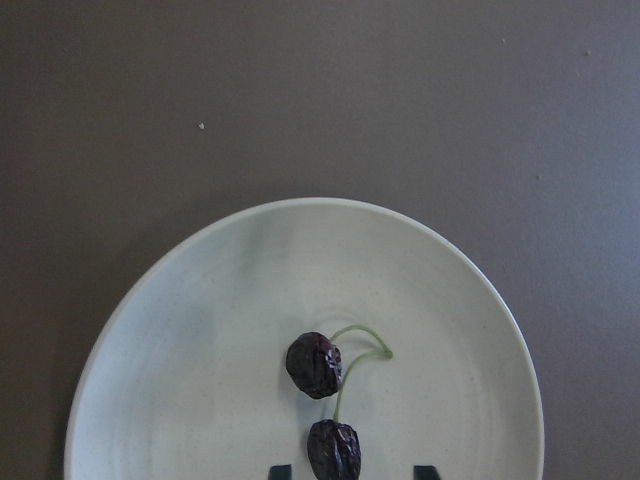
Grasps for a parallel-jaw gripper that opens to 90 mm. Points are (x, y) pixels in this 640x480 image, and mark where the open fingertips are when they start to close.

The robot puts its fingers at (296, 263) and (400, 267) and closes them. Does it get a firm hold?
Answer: No

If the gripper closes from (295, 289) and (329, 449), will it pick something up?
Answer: No

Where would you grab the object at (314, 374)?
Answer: [[261, 364], [360, 365]]

